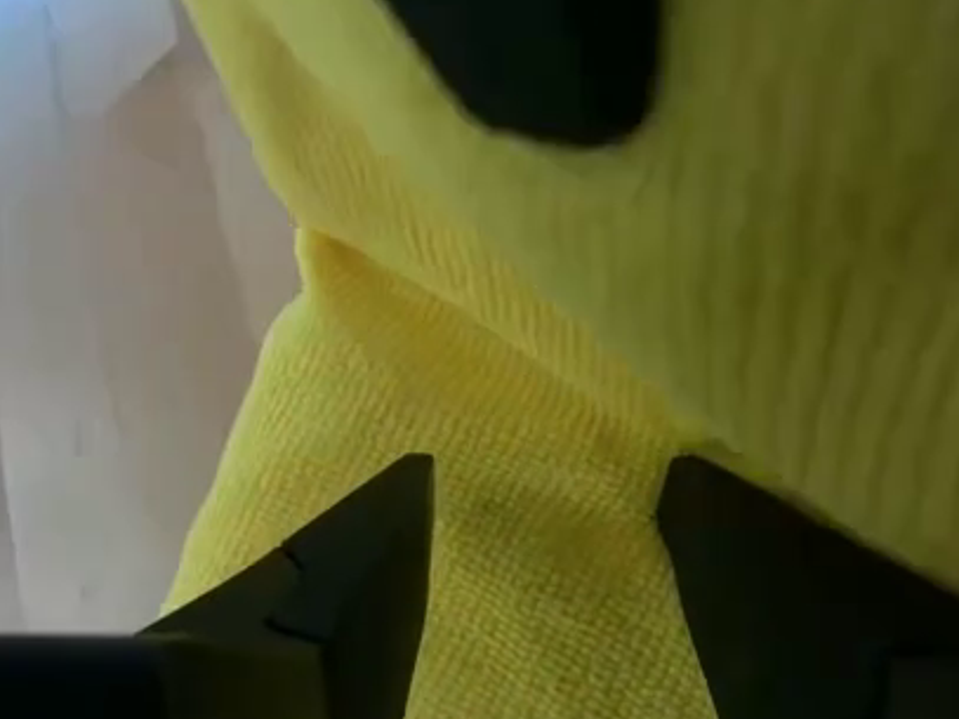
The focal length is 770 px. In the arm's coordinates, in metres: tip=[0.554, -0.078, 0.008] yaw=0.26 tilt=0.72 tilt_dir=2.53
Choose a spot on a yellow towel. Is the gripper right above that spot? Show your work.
Yellow towel: at (538, 609)
Going straight down, the gripper lands at: (583, 488)
Offset right in the image ≈ -0.007 m
Offset up in the image ≈ -0.018 m
Image right, in the arm's axes = (cos(yaw), sin(yaw)) = (cos(0.26), sin(0.26)) = (0.966, 0.257)
Image up, in the arm's axes = (-sin(yaw), cos(yaw)) = (-0.257, 0.966)
Move = offset right * image right + offset up * image up = -0.007 * (0.966, 0.257) + (-0.018) * (-0.257, 0.966) = (-0.002, -0.019) m
Target = tip + move = (0.554, -0.078) + (-0.002, -0.019) = (0.552, -0.097) m
Distance to move = sqrt((-0.002)^2 + (-0.019)^2) = 0.019 m
Lined up (within 0.02 m)? 0.019 < 0.02, so yes
